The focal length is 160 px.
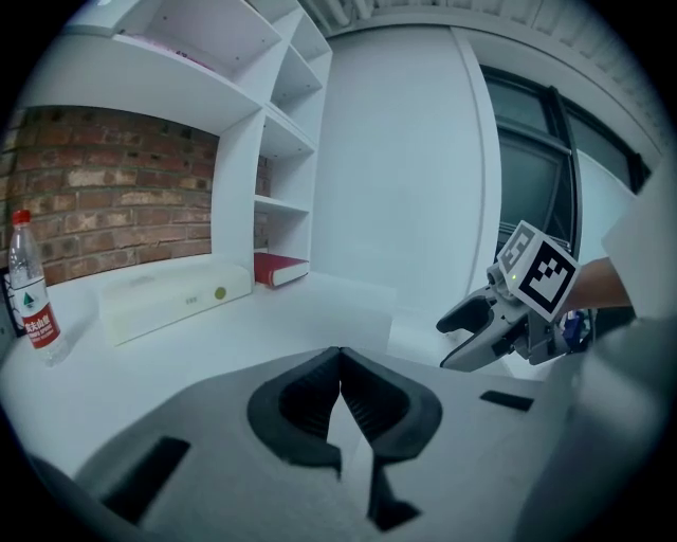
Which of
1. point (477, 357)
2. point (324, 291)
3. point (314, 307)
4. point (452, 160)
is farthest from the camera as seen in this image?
point (452, 160)

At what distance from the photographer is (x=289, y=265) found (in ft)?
1.60

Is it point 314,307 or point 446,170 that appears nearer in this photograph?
point 314,307

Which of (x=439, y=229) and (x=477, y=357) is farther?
(x=439, y=229)

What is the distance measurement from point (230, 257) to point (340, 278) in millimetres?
383

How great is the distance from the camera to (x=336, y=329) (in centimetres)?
28.5

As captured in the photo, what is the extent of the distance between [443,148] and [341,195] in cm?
60.0

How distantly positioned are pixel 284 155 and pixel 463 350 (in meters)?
0.80

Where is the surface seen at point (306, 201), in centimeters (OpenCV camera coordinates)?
(-12.6, -26.9, 59.5)

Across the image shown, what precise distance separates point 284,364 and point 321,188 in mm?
956

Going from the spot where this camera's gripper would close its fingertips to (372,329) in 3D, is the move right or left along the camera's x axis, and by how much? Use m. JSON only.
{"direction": "right", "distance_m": 0.058}

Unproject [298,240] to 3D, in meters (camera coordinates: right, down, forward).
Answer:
(-0.161, -0.119, 0.636)

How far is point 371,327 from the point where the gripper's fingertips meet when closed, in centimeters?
20.6

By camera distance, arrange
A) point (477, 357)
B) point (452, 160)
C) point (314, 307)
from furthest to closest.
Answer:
point (452, 160)
point (314, 307)
point (477, 357)

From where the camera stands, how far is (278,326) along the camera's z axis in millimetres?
274

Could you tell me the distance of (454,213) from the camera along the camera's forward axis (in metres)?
0.66

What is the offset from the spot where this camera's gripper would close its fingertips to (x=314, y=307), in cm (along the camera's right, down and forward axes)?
(-6.3, 3.4, 25.4)

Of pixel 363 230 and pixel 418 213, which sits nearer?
pixel 418 213

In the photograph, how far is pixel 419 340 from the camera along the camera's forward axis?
0.44 m

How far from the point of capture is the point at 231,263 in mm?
418

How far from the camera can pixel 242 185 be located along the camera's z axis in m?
0.35

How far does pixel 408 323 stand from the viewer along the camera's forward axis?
0.50m

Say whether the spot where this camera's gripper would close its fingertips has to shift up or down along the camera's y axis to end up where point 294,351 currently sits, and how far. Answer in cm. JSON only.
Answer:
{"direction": "down", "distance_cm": 6.9}

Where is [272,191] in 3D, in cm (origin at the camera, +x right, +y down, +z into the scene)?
(-29.8, -35.8, 65.2)

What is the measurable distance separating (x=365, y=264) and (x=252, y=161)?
688mm

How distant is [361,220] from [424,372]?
82.5 cm

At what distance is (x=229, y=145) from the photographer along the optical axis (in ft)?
1.18
